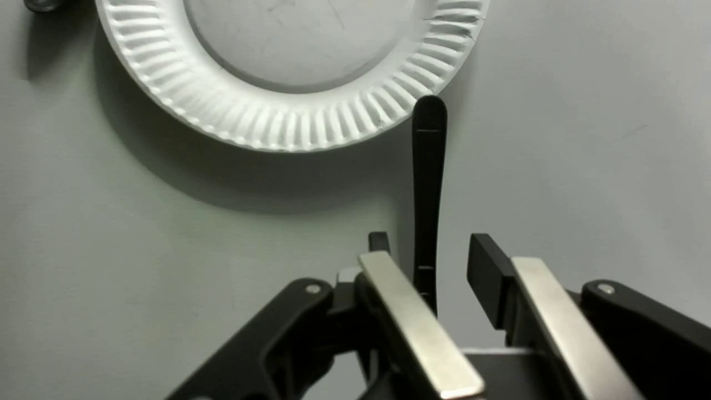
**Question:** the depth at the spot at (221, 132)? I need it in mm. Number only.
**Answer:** 216

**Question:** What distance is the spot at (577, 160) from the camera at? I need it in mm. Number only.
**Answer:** 233

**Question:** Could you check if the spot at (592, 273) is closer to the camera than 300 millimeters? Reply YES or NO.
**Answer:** YES

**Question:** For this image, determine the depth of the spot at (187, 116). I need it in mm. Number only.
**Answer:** 216

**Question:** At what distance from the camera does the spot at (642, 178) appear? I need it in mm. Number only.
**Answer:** 233

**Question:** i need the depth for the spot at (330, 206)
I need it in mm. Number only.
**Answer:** 229

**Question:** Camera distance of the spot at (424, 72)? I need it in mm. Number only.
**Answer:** 222

